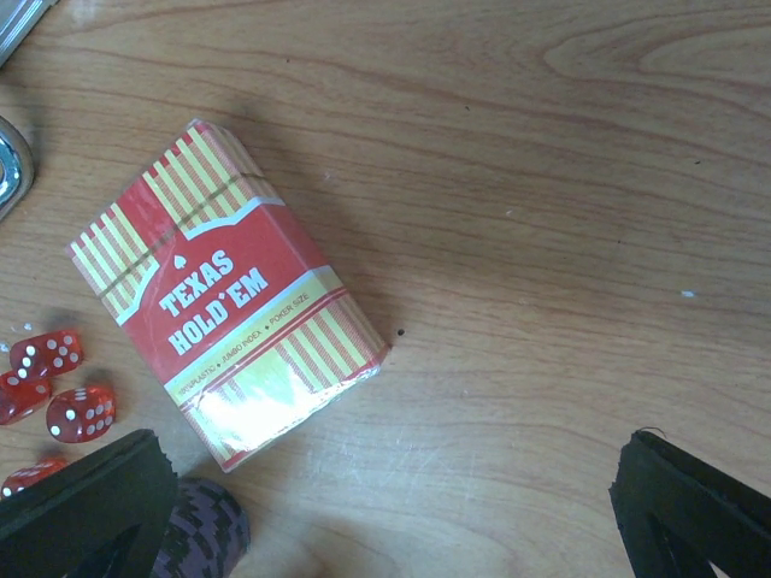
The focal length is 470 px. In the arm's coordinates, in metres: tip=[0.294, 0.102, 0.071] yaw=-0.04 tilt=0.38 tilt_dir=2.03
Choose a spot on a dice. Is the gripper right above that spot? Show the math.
Dice: pixel (22, 397)
Going straight down, the gripper lands at: (427, 370)
Gap right in the picture ~ -0.149 m
Gap up in the picture ~ -0.016 m
Picture right, in the arm's axes = (cos(yaw), sin(yaw)) = (cos(-0.04), sin(-0.04)) = (0.999, -0.040)
Picture up, in the arm's axes = (-sin(yaw), cos(yaw)) = (0.040, 0.999)
Move = gap right * picture right + gap up * picture up = -0.149 * (0.999, -0.040) + (-0.016) * (0.040, 0.999) = (-0.149, -0.010) m
Target = tip + move = (0.294, 0.102) + (-0.149, -0.010) = (0.145, 0.092) m
Distance to move = sqrt((-0.149)**2 + (-0.010)**2) = 0.149 m
Lined up (within 0.02 m)? 0.149 >= 0.02, so no
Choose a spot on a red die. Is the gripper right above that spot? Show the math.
Red die: pixel (81, 414)
Going straight down, the gripper lands at: (427, 370)
Gap right in the picture ~ -0.121 m
Gap up in the picture ~ -0.020 m
Picture right, in the arm's axes = (cos(yaw), sin(yaw)) = (cos(-0.04), sin(-0.04)) = (0.999, -0.040)
Picture up, in the arm's axes = (-sin(yaw), cos(yaw)) = (0.040, 0.999)
Move = gap right * picture right + gap up * picture up = -0.121 * (0.999, -0.040) + (-0.020) * (0.040, 0.999) = (-0.122, -0.015) m
Target = tip + move = (0.294, 0.102) + (-0.122, -0.015) = (0.172, 0.087) m
Distance to move = sqrt((-0.122)**2 + (-0.015)**2) = 0.123 m
Lined up (within 0.02 m)? 0.123 >= 0.02, so no
